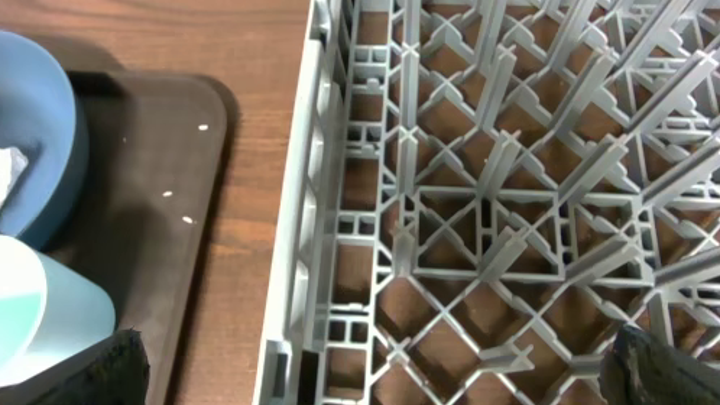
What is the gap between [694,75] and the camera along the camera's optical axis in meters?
0.255

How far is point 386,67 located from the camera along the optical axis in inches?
13.44

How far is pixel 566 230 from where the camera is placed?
296 mm

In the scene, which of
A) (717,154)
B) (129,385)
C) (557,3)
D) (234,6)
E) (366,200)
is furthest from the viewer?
(234,6)

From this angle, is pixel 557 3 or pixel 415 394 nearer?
pixel 415 394

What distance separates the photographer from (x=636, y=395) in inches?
3.24

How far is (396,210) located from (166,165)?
0.172m

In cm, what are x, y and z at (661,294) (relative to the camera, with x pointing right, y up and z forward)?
(17.8, -5.4, 27.2)

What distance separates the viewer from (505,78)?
271mm

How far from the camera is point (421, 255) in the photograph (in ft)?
0.985

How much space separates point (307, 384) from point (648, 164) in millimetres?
261

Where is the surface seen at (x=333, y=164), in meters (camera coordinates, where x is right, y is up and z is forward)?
(-0.017, 0.024, 0.294)

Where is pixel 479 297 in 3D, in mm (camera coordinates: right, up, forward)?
(75, -60, 295)

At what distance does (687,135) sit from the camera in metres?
0.306

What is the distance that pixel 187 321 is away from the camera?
30.6 centimetres

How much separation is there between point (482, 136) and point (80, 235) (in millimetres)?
290

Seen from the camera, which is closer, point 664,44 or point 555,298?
point 555,298

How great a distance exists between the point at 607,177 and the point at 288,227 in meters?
0.215

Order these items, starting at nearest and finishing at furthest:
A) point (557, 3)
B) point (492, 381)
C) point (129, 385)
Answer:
point (129, 385)
point (492, 381)
point (557, 3)

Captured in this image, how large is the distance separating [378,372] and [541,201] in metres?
0.149

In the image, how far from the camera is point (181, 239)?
1.061ft

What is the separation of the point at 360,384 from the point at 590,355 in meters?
0.134

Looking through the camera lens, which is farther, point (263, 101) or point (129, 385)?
point (263, 101)
